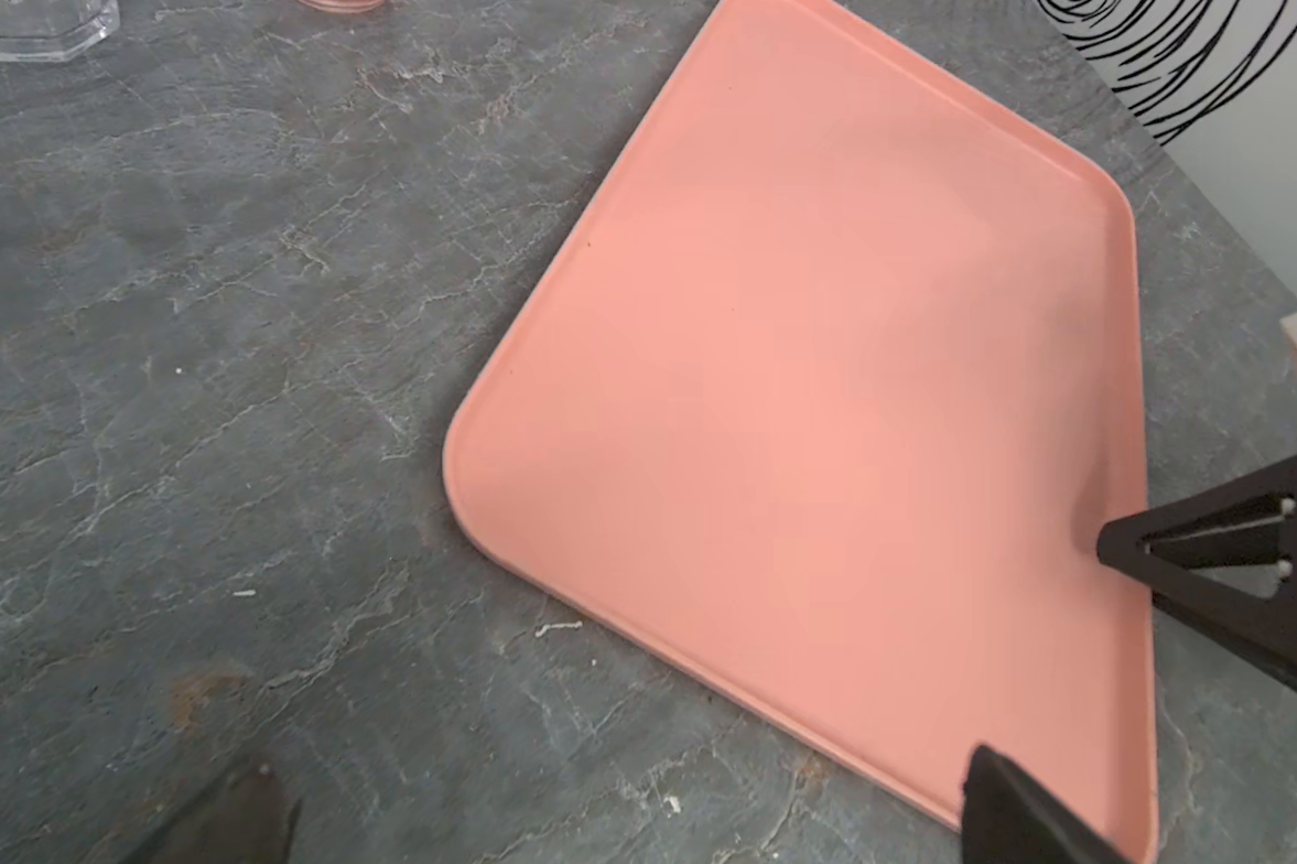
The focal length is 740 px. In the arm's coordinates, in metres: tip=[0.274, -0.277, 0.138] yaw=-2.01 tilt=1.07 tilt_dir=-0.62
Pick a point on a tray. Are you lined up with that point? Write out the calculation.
Tray: at (798, 442)
Going straight down, the gripper lands at: (462, 841)
Error right in the image: about 0.117 m
Error up in the image: about 0.128 m
Image right, in the arm's axes = (cos(yaw), sin(yaw)) = (cos(-2.01), sin(-2.01)) = (-0.425, -0.905)
Image up, in the arm's axes = (-sin(yaw), cos(yaw)) = (0.905, -0.425)
Move = error right * image right + error up * image up = 0.117 * (-0.425, -0.905) + 0.128 * (0.905, -0.425) = (0.066, -0.160) m
Target = tip + move = (0.274, -0.277) + (0.066, -0.160) = (0.340, -0.437) m
Distance to move = sqrt(0.066^2 + (-0.160)^2) = 0.173 m
Lined up (within 0.02 m)? 0.173 >= 0.02, so no
